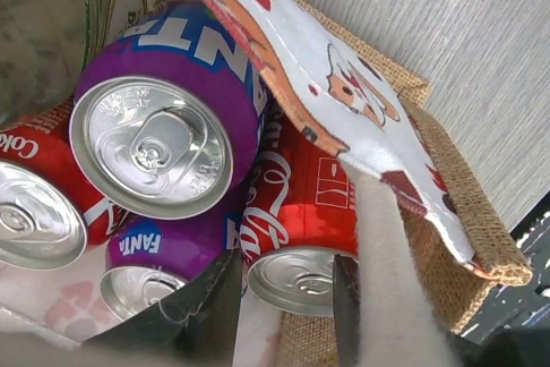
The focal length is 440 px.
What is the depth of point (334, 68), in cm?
13.7
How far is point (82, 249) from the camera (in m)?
0.178
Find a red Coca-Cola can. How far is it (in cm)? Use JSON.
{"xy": [18, 198], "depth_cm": 16.5}
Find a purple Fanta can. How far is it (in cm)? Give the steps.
Pixel: (168, 119)
Opposite edges: (108, 46), (227, 188)
Size in pixels = sqrt((227 - 108)^2 + (188 - 46)^2) = 185 px
Actual size: about 5.9 cm
Distance = focal length * actual size / size in pixels = 440 * 5.9 / 185 = 14.0 cm
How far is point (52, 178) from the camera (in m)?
0.160
